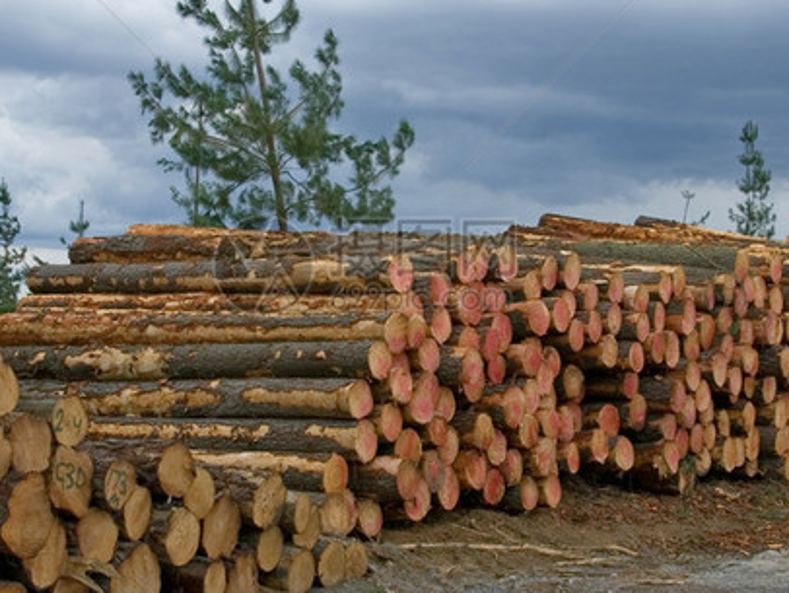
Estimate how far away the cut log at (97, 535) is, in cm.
719.5
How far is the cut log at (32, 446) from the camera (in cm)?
691.0
